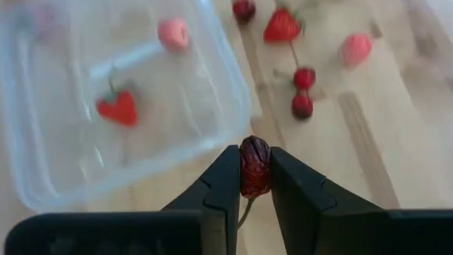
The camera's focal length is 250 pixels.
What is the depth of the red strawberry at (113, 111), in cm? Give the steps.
Physical span ~ 3.1 cm
Endpoints: (100, 114), (135, 107)
Apparent span = sqrt((135 - 100)**2 + (114 - 107)**2) = 36 px
Depth = focal length * physical span / apparent span = 250 * 3.1 / 36 = 21.5 cm
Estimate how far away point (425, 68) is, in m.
0.233
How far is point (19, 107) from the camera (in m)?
0.269
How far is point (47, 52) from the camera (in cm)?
28.3
